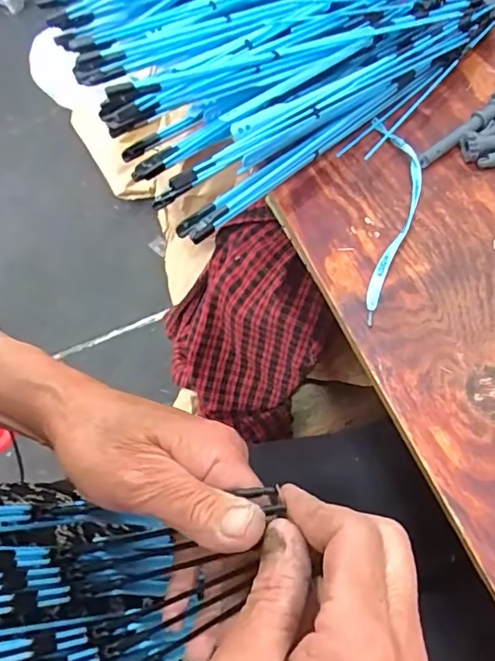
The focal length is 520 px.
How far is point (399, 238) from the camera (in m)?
0.371
